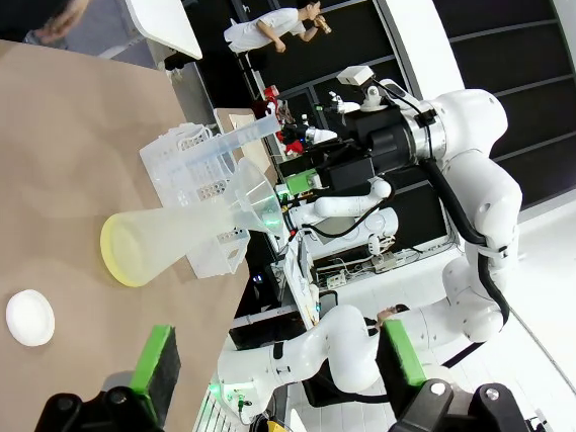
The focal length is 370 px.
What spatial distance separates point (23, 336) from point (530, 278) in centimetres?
417.6

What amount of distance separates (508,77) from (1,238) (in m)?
5.113

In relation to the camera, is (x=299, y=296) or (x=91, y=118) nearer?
(x=91, y=118)

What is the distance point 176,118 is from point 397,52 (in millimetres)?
4020

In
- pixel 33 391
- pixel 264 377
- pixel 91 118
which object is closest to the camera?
pixel 33 391

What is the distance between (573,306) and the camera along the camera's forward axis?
8.579 ft

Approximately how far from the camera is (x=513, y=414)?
3.02 inches

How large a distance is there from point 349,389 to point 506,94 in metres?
4.629

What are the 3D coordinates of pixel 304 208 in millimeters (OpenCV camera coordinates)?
(89, -39, 2016)

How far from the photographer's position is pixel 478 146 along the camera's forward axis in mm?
474

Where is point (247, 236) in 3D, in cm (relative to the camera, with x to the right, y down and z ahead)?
(-9.4, 4.7, 84.9)

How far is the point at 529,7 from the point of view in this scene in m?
3.605

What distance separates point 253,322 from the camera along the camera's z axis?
7.673ft

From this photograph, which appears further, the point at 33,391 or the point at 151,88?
the point at 151,88

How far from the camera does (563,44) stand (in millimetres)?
3700

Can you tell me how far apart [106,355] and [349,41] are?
14.855 ft

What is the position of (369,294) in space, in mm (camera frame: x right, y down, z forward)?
(1058, 1009, 4561)

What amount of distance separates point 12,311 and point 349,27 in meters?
4.648

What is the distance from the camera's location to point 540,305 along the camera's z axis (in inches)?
113.13

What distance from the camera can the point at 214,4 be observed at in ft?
13.740

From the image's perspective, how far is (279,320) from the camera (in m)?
2.393

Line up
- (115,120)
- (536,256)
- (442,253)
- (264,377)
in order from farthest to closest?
(442,253), (536,256), (264,377), (115,120)
